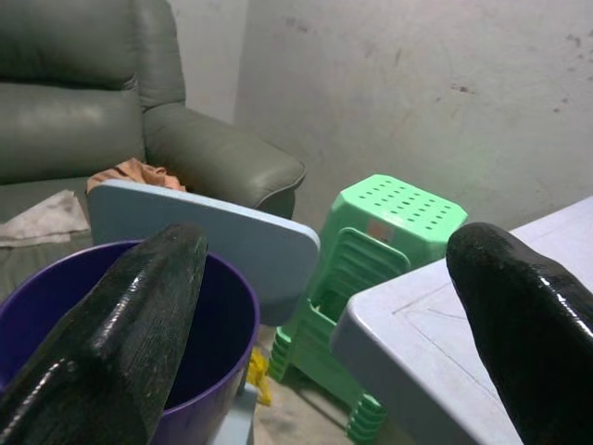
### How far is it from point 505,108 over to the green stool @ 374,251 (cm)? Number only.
46.2

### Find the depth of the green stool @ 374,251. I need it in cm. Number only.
81.7

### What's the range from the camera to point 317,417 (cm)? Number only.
100.4

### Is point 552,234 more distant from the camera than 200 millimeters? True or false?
True

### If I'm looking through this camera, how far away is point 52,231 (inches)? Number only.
32.2

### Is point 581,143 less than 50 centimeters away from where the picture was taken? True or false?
False

